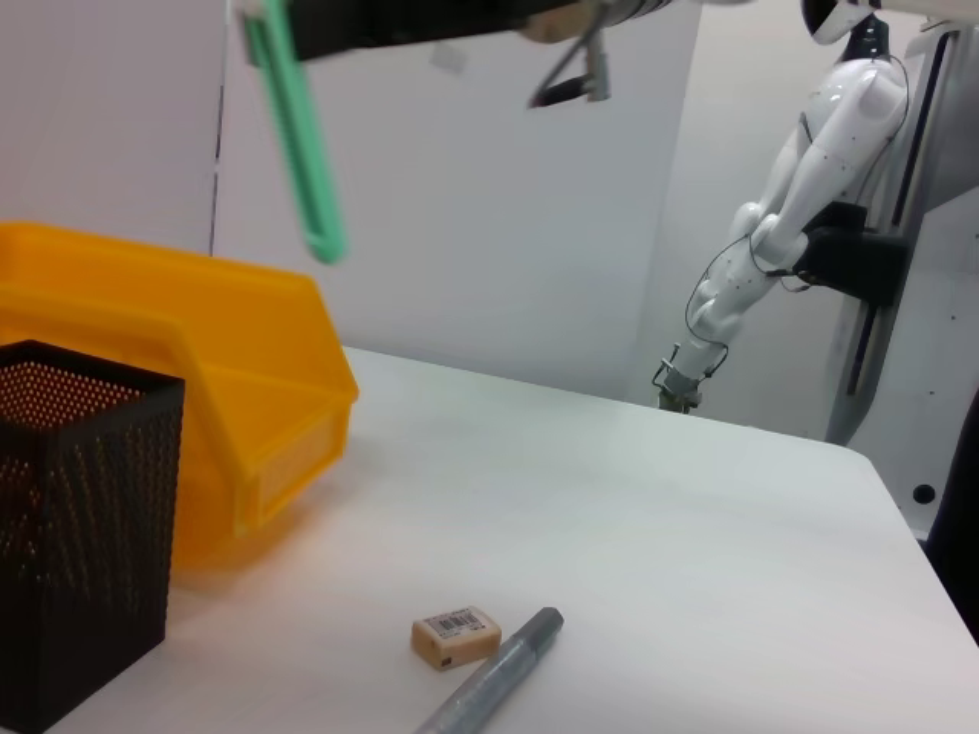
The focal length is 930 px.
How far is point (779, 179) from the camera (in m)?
1.998
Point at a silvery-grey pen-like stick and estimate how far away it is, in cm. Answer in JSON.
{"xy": [467, 699], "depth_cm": 34.2}
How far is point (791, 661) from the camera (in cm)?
43.0
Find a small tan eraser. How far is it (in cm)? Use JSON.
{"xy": [456, 638], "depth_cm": 38.2}
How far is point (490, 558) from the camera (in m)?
0.482
